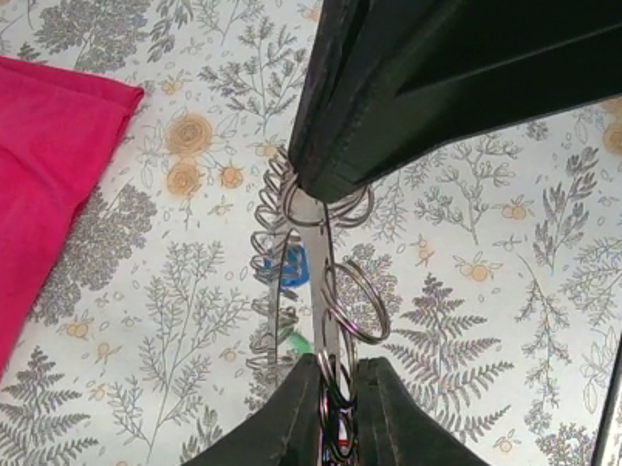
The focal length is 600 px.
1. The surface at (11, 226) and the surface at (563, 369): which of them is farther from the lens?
The surface at (11, 226).
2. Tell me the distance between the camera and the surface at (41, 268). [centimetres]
47.2 cm.
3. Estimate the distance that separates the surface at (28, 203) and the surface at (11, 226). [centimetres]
2.2 cm.
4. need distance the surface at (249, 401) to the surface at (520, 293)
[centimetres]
21.1 cm.
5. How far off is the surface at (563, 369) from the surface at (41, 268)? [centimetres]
39.5 cm.
